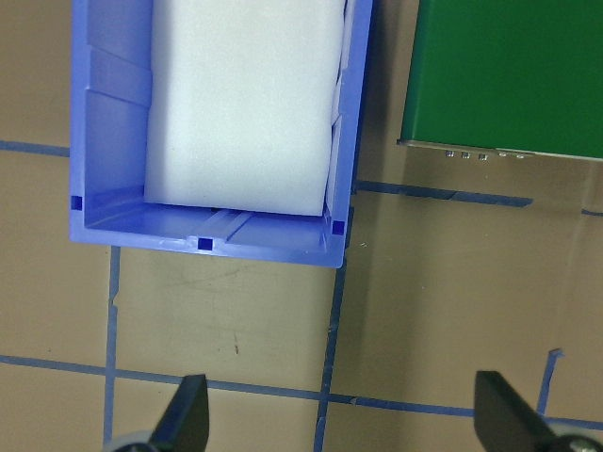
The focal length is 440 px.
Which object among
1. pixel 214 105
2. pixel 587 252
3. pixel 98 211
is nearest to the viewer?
pixel 98 211

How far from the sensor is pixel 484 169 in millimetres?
439

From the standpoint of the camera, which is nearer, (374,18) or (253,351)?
(374,18)

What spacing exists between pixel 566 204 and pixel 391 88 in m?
0.214

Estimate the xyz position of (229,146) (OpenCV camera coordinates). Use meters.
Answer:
(-0.072, -0.076, 0.413)

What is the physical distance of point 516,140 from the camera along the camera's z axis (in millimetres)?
365

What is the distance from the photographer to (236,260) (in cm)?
46.5

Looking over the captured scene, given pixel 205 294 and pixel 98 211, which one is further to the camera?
pixel 205 294

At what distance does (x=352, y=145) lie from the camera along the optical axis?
31.3 centimetres

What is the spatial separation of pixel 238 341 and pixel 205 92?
0.863 feet

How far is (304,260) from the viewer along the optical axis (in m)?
0.319

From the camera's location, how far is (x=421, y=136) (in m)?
0.366

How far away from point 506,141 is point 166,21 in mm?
319

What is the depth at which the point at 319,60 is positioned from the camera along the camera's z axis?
39.7cm

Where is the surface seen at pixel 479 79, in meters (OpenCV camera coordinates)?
(0.143, -0.121, 0.358)

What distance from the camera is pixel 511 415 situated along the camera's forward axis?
11.6 centimetres

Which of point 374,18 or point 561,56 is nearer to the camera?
point 561,56

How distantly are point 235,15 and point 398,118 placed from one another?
7.12 inches

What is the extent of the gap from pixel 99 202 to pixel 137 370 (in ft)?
0.763

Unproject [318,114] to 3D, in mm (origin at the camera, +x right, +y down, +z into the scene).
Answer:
(13, -104, 405)

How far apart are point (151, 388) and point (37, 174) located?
0.263 m

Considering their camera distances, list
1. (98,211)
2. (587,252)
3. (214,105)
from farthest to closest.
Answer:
(587,252)
(214,105)
(98,211)

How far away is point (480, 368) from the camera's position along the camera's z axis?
1.565 feet
